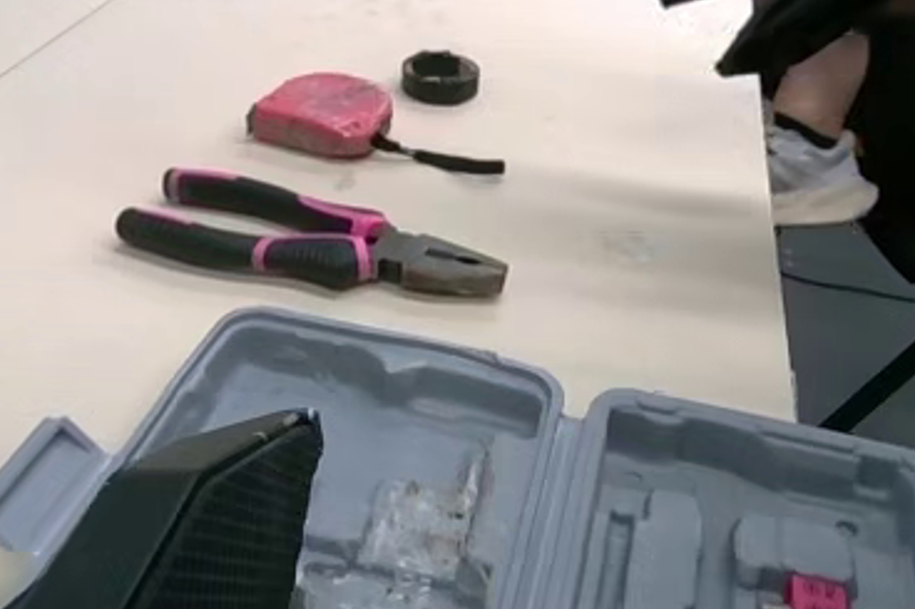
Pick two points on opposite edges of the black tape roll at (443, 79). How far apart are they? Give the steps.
Physical span ≈ 3.9 cm
Edge pixels: (404, 79), (478, 79)
Apparent span = 478 − 404 = 74 px
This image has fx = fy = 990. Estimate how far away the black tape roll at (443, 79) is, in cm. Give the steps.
Depth = focal length × physical span / apparent span = 990 × 3.9 / 74 = 52.2 cm
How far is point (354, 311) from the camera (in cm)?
37.5
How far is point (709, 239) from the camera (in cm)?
45.4
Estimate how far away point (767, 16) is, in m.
0.40
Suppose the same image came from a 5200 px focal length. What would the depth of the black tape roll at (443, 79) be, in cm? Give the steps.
Depth = focal length × physical span / apparent span = 5200 × 3.9 / 74 = 274.1 cm
